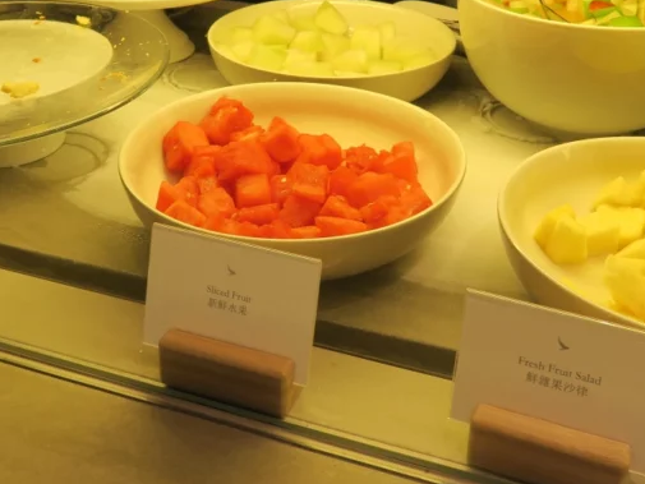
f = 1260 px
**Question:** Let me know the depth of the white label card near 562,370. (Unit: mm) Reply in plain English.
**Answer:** In camera coordinates, the white label card near 562,370 has a depth of 754 mm.

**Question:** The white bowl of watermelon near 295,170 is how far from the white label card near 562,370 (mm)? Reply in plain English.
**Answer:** The distance from the white label card near 562,370 to the white bowl of watermelon near 295,170 is 270 mm.

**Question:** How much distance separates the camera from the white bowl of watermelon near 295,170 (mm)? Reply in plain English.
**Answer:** The white bowl of watermelon near 295,170 is at a depth of 938 mm.

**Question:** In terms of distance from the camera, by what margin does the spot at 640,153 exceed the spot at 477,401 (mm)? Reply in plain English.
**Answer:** Along the depth axis, the spot at 640,153 lies beyond the spot at 477,401 by 222 mm.

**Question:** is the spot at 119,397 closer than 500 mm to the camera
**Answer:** No

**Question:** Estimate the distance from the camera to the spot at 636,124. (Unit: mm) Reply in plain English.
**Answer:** The depth of the spot at 636,124 is 1055 mm.

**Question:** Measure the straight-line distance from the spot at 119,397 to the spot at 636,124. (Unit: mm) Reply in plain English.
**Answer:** A straight line from the spot at 119,397 to the spot at 636,124 would be 480 mm long.

